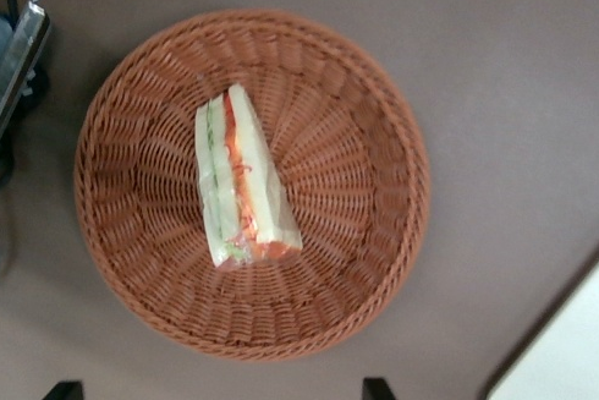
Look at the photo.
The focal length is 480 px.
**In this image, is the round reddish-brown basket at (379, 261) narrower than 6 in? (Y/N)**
N

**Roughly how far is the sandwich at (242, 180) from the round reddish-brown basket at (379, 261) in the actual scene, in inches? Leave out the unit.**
6

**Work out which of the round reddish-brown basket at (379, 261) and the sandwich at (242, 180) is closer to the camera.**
sandwich

